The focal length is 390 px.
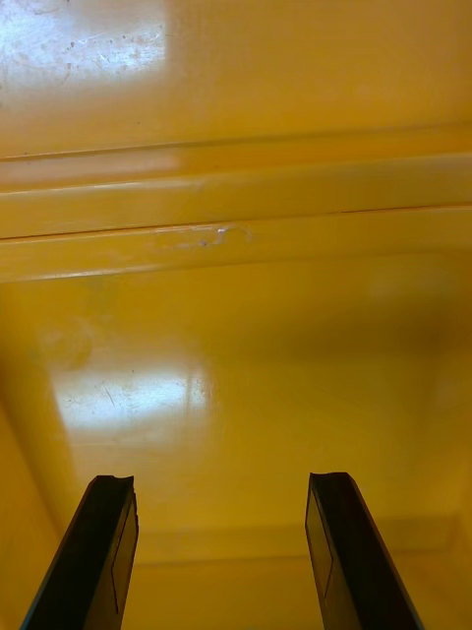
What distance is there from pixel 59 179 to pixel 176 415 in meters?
0.158

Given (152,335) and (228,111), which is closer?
(228,111)

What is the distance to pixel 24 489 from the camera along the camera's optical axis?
25.4 cm

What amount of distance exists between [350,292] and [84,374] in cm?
15.8

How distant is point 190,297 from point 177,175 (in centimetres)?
9.4

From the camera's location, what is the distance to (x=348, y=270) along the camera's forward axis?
19.7cm

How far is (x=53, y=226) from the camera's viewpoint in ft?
0.398

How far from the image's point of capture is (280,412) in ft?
0.780

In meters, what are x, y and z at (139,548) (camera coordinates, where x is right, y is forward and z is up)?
(-0.068, 0.296, -0.188)

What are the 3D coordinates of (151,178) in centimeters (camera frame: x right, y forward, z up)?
(-2.2, 11.6, 3.8)

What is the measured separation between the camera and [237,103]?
16.4 cm

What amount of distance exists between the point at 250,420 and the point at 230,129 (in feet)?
0.544

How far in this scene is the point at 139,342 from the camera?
0.216 metres

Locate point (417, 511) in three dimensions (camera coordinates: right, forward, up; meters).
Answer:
(0.139, 0.278, -0.149)

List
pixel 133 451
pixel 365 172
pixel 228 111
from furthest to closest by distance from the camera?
1. pixel 133 451
2. pixel 228 111
3. pixel 365 172

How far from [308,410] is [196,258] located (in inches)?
5.89

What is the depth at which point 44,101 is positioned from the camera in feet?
0.539

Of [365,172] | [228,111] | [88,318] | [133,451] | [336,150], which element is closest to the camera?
[365,172]

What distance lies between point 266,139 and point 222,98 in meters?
0.025

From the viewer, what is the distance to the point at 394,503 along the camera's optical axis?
0.274m

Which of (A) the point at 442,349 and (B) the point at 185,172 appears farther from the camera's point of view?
(A) the point at 442,349

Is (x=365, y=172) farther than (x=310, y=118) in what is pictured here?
No

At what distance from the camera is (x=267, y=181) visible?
0.115m
